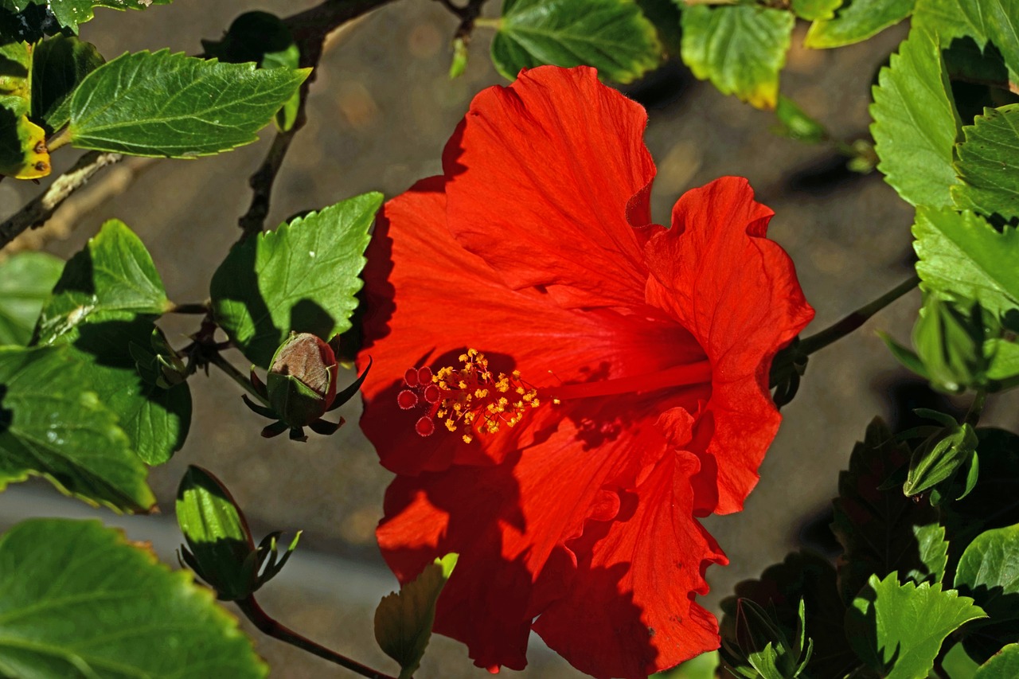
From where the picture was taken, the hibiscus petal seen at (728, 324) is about 0.347 m away.
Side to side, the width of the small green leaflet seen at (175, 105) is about 0.026 m.
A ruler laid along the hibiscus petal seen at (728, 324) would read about 0.078 m.
